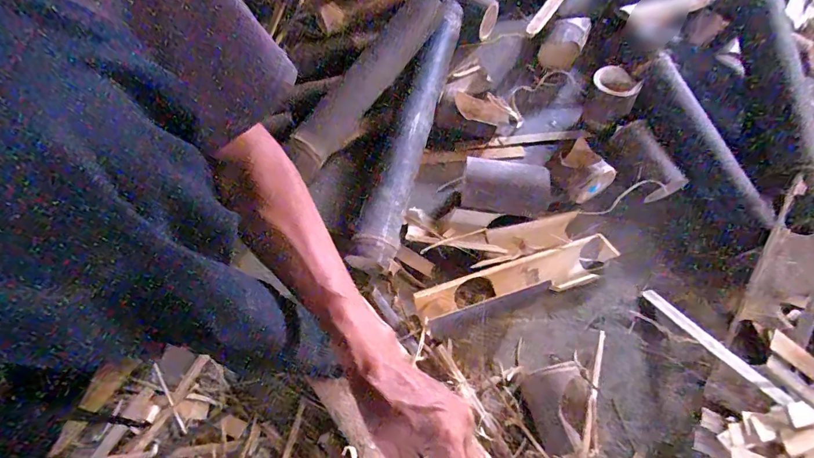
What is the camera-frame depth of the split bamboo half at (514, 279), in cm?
62.2
